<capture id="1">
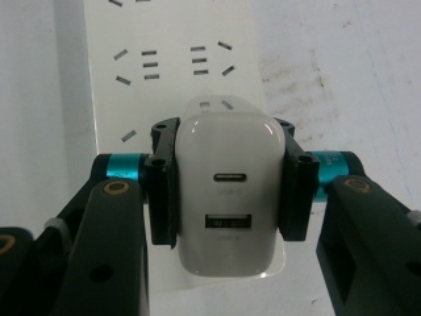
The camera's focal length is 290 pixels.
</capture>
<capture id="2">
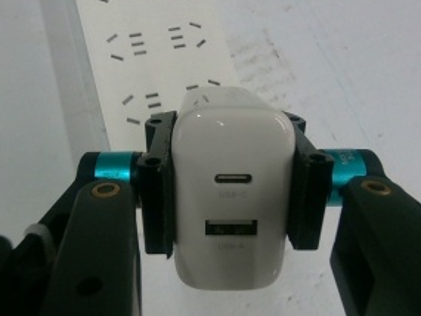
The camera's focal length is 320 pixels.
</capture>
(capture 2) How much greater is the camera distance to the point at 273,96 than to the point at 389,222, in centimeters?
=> 17.3
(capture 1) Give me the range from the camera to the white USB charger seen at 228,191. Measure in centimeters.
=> 8.9
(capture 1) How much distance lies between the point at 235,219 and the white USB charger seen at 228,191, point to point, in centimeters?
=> 1.0
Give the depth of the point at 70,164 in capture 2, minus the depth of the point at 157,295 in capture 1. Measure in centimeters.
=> 3.8
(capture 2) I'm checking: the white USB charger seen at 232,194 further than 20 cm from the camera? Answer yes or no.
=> no
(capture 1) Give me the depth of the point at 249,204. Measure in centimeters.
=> 9.1
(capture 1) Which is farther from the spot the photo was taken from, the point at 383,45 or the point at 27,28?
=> point at 383,45
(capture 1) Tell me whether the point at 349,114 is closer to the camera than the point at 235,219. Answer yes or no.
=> no
